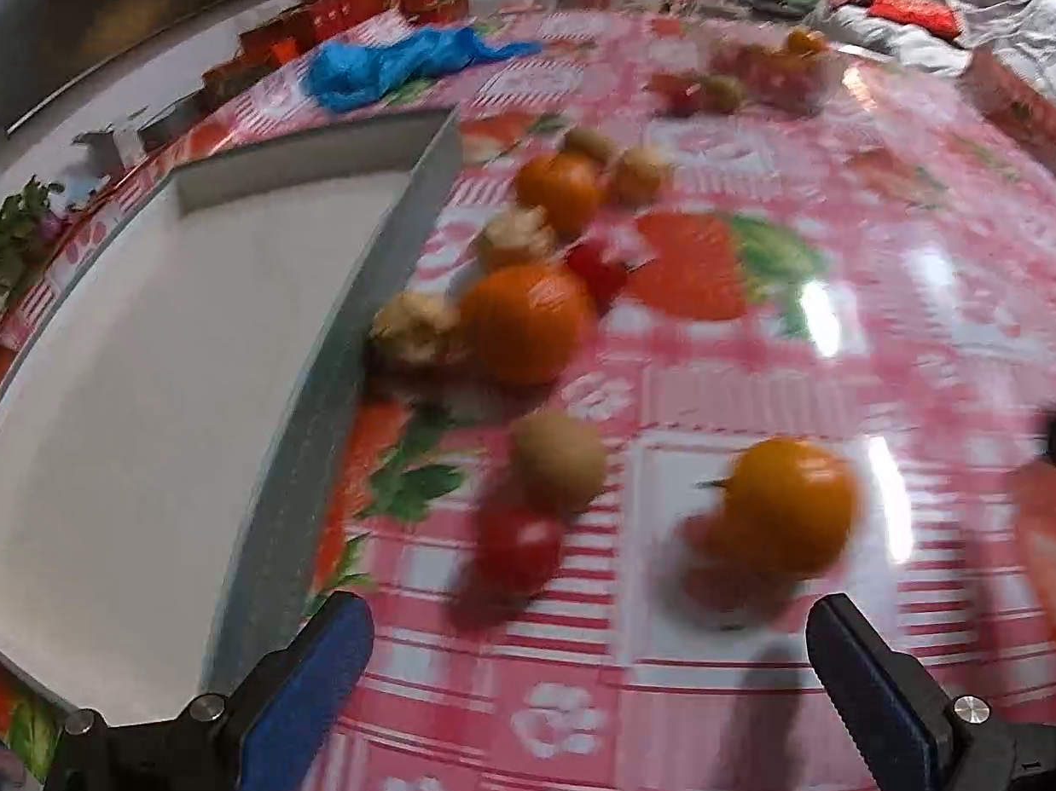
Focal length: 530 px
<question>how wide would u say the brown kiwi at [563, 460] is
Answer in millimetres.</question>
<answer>The brown kiwi at [563, 460]: about 23mm.</answer>
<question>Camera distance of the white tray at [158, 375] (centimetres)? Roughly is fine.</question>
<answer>Close to 17cm.</answer>
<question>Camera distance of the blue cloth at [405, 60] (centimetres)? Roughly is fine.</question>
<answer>About 33cm.</answer>
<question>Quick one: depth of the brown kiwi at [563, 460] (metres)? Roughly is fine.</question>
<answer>0.12m, roughly.</answer>
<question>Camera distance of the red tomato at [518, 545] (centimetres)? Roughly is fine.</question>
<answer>Somewhere near 12cm.</answer>
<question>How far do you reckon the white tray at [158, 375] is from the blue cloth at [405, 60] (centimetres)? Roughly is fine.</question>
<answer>About 34cm, straight-line.</answer>
